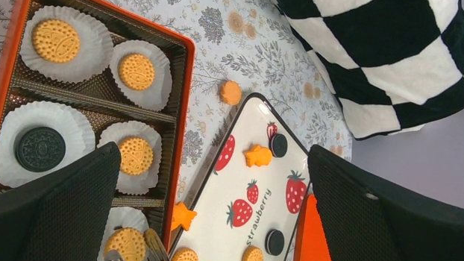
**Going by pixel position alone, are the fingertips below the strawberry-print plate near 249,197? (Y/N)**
N

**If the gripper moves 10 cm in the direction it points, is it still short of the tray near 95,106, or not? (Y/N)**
Y

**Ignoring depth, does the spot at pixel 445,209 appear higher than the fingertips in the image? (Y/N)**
N

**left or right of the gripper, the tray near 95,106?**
left

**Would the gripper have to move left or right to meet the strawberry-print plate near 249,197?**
right

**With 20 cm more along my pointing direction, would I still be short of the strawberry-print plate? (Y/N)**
N

